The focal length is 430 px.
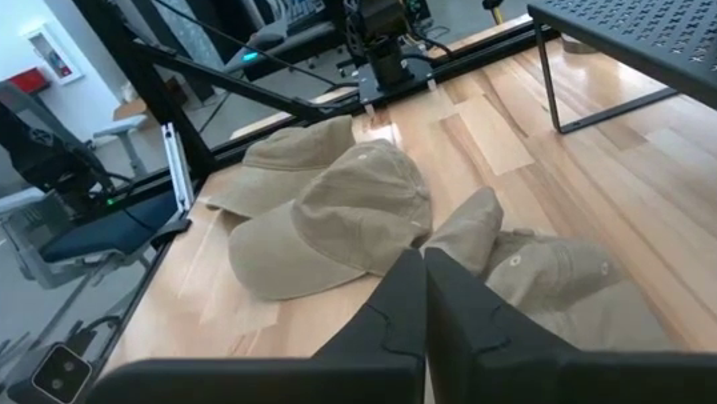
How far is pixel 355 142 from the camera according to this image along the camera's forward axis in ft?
1.928

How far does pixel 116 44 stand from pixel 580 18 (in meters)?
0.627

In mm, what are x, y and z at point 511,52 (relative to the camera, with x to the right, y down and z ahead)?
(243, -237, 669)

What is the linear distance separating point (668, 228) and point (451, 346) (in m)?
0.306

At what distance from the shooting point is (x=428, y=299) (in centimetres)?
8.6

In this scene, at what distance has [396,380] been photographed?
0.035 m

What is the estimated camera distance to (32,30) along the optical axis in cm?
387.6

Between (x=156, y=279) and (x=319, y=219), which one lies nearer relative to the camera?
(x=319, y=219)

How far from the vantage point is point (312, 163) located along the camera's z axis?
1.877 ft

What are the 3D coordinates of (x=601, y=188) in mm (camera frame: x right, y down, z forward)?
(209, -11, 359)

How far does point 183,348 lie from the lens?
41.4 centimetres

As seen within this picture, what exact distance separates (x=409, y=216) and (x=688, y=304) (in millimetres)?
223

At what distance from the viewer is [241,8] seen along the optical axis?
4058 millimetres

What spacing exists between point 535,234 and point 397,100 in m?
0.414

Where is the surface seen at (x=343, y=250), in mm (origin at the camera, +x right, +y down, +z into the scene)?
(-13, 42, 385)

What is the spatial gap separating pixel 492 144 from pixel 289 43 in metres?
0.820

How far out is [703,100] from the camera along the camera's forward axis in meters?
0.196

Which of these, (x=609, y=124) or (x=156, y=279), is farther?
(x=156, y=279)

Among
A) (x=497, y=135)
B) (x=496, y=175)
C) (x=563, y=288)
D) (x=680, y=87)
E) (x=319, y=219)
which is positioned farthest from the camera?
(x=497, y=135)

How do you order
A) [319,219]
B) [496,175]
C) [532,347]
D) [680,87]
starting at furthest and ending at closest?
[496,175], [319,219], [680,87], [532,347]

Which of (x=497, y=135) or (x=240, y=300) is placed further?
(x=497, y=135)

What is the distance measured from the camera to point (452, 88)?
0.659 metres

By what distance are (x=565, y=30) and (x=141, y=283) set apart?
1.770 ft
